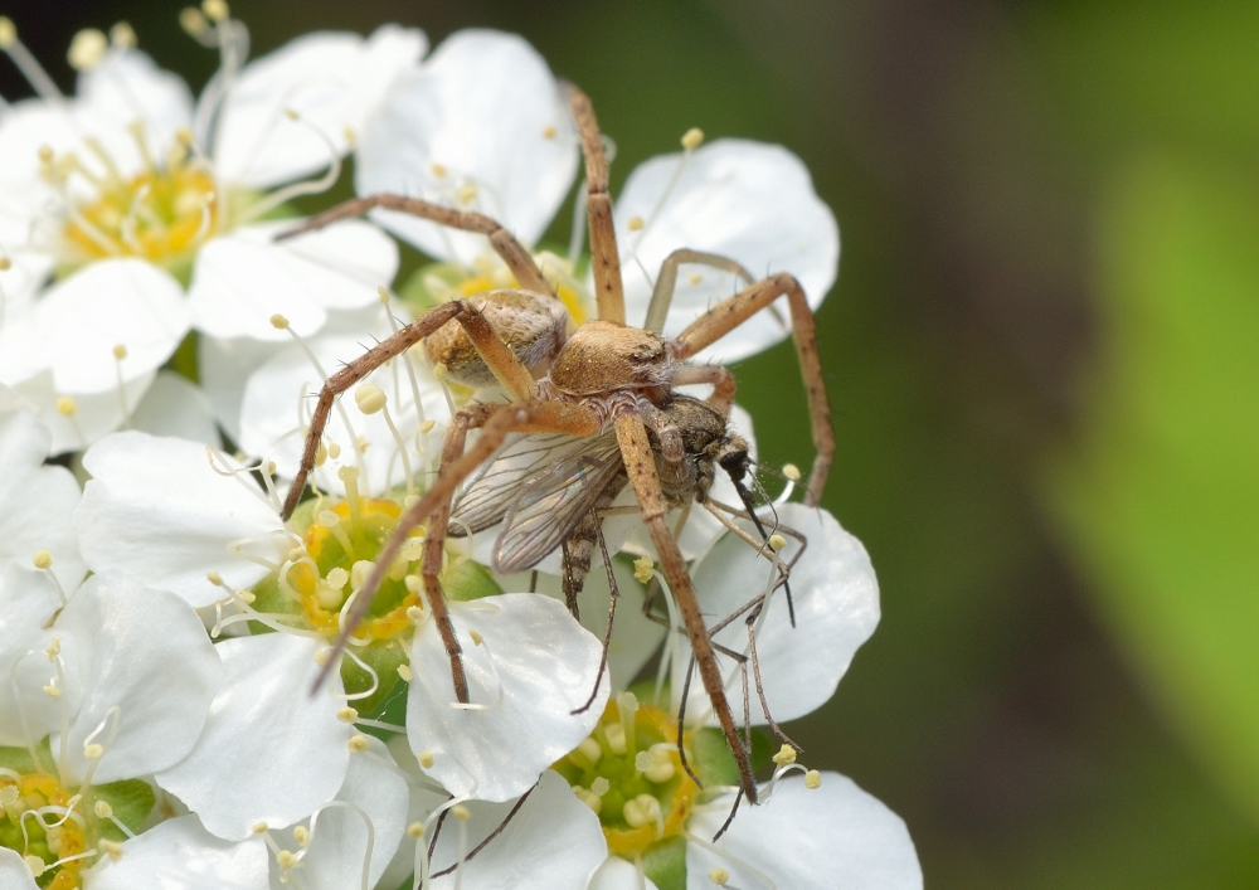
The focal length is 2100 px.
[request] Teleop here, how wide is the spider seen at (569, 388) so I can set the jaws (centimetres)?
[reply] Around 1.1 cm, I'd say.
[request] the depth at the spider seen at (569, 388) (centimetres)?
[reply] Close to 4.3 cm.
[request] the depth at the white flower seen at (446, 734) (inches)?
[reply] 1.5 in.
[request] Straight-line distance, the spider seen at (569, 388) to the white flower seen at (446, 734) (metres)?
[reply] Straight line: 0.008 m.
